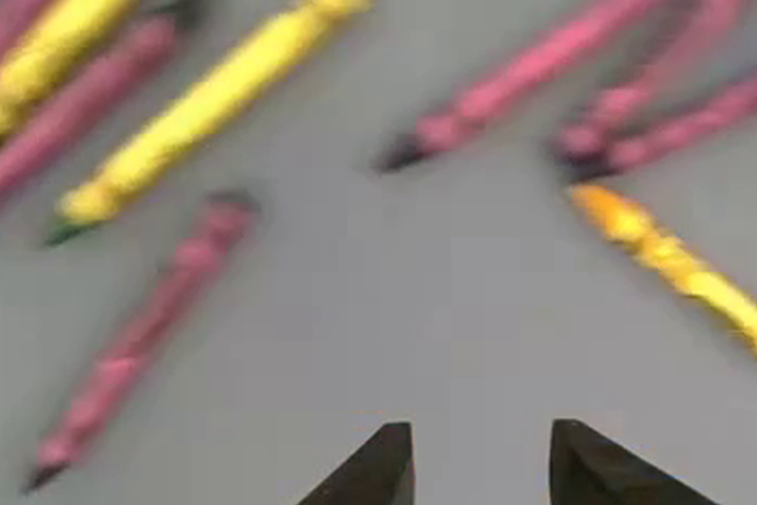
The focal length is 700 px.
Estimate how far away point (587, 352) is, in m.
0.196
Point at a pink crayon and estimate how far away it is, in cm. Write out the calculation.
Location: (136, 339)
Edges: (40, 485), (241, 199)
Apparent size = √((241 − 40)² + (485 − 199)²) = 350 px
Actual size ≈ 8.9 cm
Depth = focal length × actual size / apparent size = 700 × 8.9 / 350 = 17.8 cm
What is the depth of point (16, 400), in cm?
17.3
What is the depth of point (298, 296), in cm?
17.7
